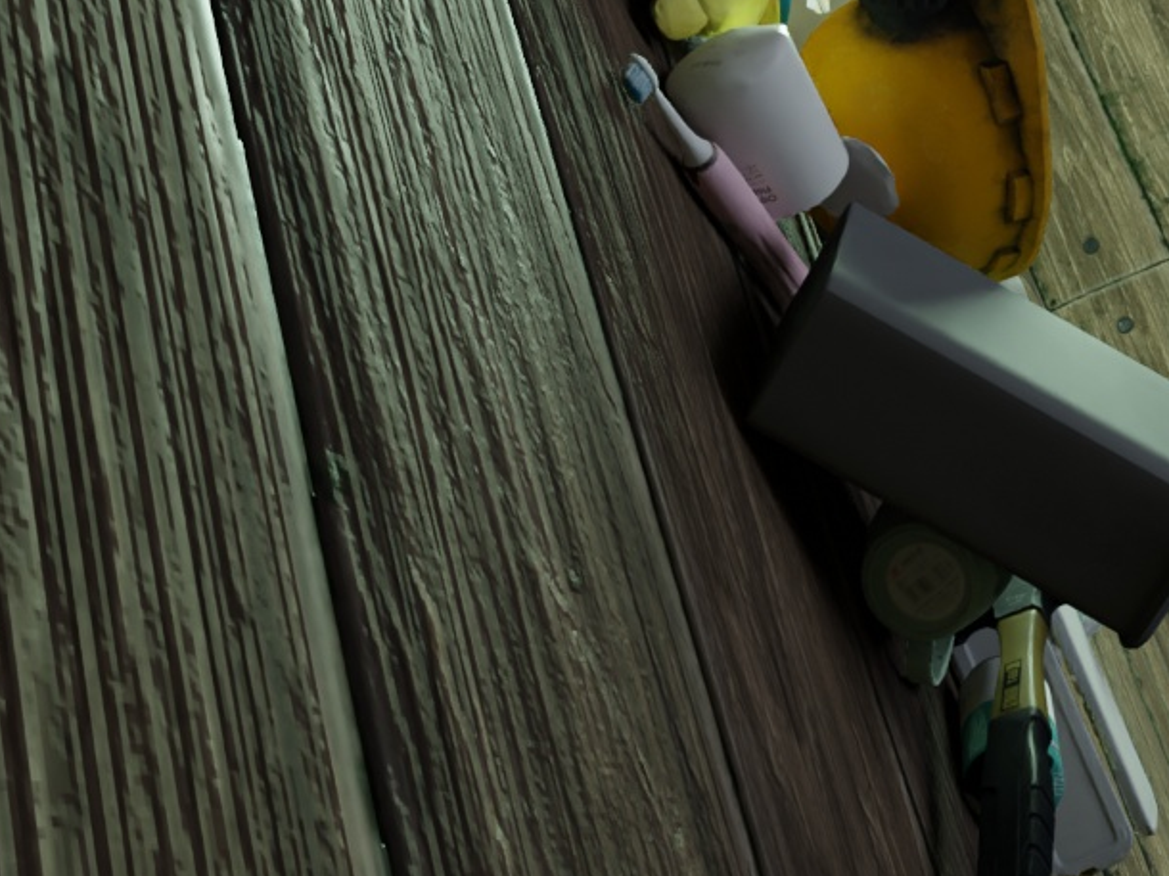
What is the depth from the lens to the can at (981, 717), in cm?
99.4
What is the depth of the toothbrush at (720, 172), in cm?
95.6
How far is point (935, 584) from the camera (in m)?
0.91
